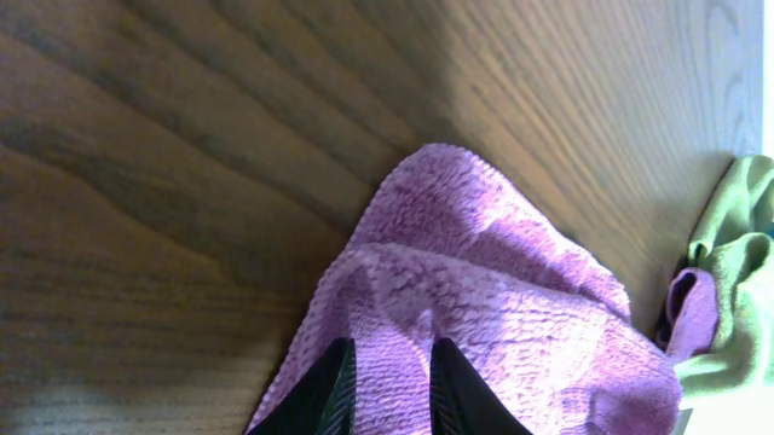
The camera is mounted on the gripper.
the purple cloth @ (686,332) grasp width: 6 centimetres
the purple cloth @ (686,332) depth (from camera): 39 centimetres
